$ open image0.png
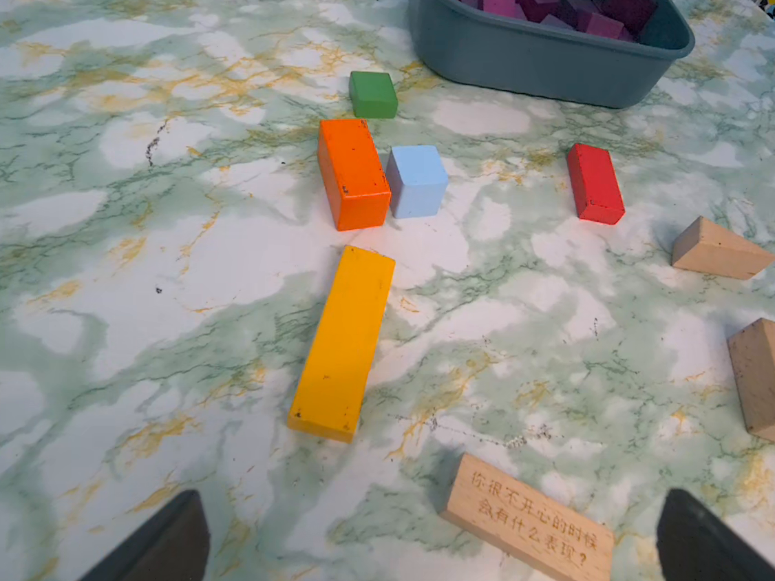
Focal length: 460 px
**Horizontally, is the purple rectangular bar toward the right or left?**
right

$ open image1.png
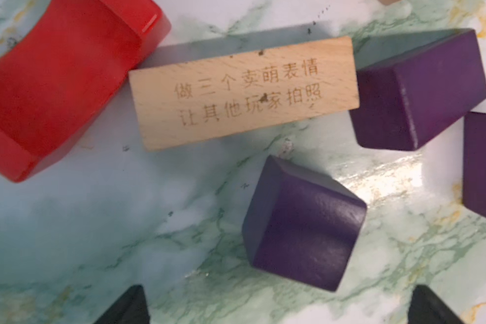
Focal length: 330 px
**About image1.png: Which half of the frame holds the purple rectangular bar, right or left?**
right

